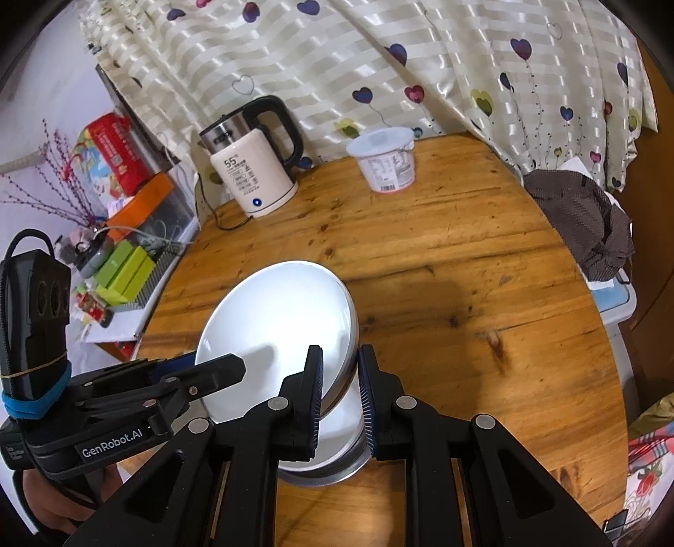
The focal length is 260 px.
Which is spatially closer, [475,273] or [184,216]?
[475,273]

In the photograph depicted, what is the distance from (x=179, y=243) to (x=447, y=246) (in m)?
0.731

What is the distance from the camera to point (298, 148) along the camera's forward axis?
495 millimetres

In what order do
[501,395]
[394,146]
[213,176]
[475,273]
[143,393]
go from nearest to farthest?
1. [143,393]
2. [501,395]
3. [475,273]
4. [394,146]
5. [213,176]

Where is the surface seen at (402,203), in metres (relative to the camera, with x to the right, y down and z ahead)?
(0.106, -0.133, 0.391)

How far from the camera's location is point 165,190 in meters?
0.666

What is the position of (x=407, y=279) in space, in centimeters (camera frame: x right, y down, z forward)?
(8.4, -0.8, 29.6)

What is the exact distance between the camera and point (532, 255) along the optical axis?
0.795 ft

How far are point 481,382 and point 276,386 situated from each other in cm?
17.3

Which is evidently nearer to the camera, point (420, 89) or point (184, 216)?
point (420, 89)

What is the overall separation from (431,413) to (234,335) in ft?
0.484

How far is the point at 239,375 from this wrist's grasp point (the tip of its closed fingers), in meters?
0.065

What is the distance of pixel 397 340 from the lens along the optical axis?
0.253 meters

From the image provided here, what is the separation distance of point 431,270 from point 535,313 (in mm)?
132

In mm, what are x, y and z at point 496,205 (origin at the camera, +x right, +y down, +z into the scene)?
(231, -116, 312)

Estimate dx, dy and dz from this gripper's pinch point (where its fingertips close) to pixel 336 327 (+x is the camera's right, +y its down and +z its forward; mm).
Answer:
(-1, -11, 30)

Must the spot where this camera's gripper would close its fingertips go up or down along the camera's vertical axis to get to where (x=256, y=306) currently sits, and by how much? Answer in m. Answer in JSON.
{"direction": "up", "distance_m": 0.022}

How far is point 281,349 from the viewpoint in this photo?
7.03 inches

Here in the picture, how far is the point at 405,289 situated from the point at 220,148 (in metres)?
0.457

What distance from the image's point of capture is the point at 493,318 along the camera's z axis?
0.731 feet

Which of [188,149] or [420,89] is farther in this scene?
[188,149]

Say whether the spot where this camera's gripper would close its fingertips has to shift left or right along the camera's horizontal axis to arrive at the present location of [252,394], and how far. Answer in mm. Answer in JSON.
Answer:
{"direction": "left", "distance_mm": 58}

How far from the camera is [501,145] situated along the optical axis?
49.6cm

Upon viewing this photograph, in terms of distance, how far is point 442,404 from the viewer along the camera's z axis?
7.70 inches

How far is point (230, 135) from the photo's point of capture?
42.9 centimetres

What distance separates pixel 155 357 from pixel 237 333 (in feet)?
1.201

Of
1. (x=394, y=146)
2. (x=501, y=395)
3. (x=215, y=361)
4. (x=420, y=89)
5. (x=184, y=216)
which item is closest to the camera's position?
(x=215, y=361)
